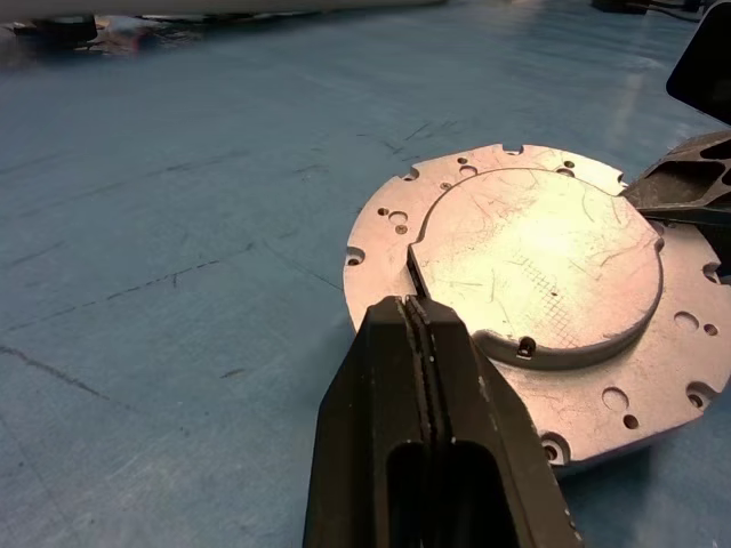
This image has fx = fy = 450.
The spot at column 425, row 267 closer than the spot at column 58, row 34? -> Yep.
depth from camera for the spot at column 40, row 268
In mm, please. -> Approx. 169 millimeters.
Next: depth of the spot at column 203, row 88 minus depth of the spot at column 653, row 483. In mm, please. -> Approx. 234 millimeters.
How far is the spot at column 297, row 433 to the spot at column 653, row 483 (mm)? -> Approx. 92 millimeters.
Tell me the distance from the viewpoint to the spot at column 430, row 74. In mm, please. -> Approx. 401 millimeters.
